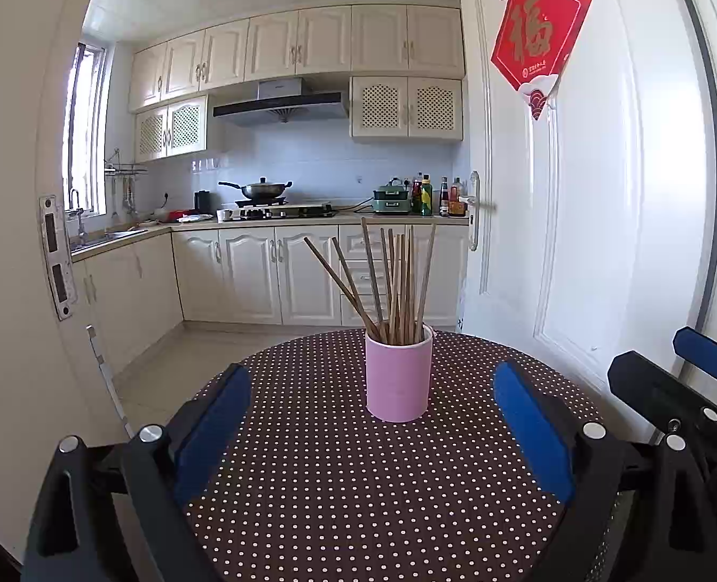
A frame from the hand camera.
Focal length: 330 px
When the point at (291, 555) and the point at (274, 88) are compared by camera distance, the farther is the point at (274, 88).
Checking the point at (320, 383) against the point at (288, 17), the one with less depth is the point at (320, 383).
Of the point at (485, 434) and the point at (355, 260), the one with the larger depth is the point at (355, 260).
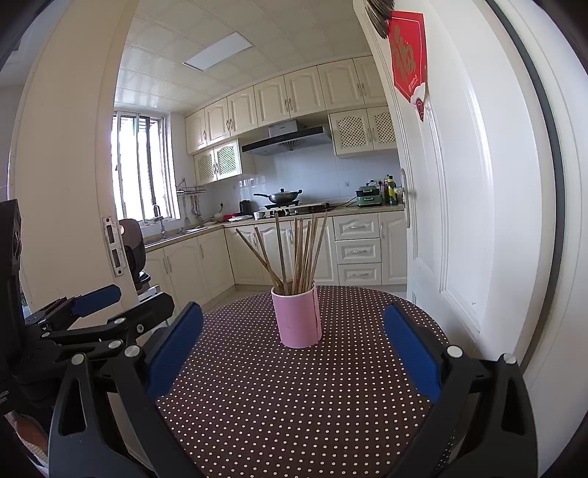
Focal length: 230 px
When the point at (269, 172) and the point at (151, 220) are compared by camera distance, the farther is the point at (269, 172).
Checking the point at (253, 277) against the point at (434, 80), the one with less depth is the point at (434, 80).
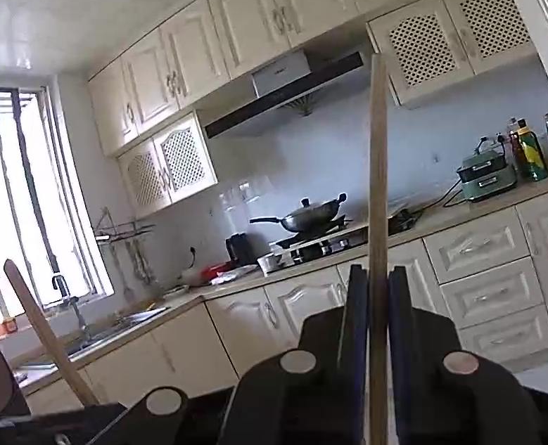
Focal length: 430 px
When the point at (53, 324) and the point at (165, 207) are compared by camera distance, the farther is the point at (165, 207).
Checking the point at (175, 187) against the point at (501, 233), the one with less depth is the point at (501, 233).
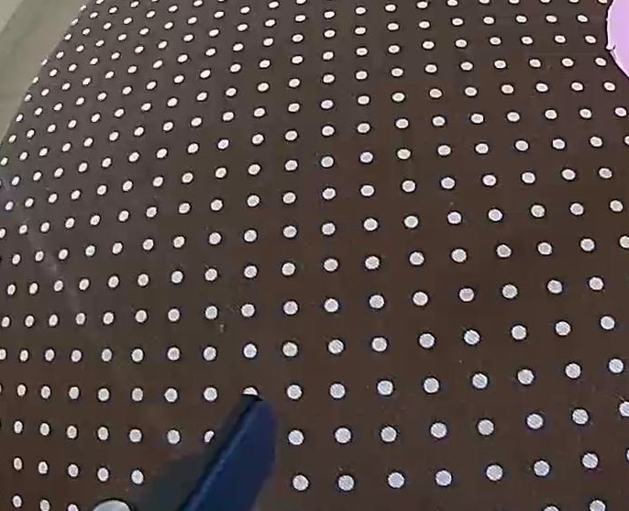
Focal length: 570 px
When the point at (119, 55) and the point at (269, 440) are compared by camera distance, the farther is the point at (119, 55).
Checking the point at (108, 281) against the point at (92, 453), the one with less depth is the point at (92, 453).
